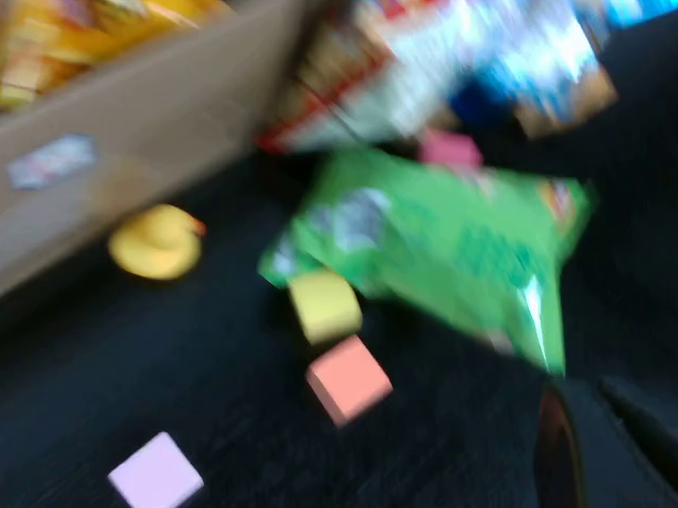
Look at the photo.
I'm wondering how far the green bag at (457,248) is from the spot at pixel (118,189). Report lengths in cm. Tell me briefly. About 21.3 centimetres.
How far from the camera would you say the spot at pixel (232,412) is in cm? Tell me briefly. Depth: 40.4 centimetres.
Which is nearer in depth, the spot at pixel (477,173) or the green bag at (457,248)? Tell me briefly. The green bag at (457,248) is the nearer one.
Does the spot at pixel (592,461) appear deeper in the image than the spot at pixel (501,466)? No
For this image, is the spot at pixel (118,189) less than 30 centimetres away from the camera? No
